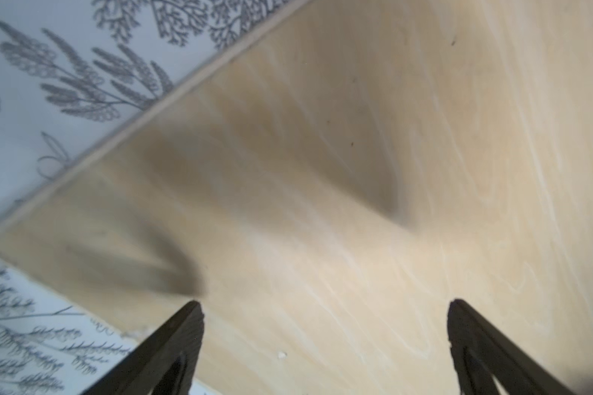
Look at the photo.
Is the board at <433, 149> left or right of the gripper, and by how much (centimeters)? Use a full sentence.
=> The left/right gap between the gripper fingers and the board at <433, 149> measures 4.8 centimeters to the right.
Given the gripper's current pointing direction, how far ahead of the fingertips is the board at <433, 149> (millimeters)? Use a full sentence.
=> Ignoring sideways offset, the board at <433, 149> is ahead of the fingertips along the gripper's pointing direction by 40 millimeters.
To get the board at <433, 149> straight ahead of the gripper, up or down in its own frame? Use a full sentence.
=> In the gripper frame, the vertical direction toward the board at <433, 149> is up.
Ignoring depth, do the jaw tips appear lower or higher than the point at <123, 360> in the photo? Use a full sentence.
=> The jaw tips are higher in the photo.
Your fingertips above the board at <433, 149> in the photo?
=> No.
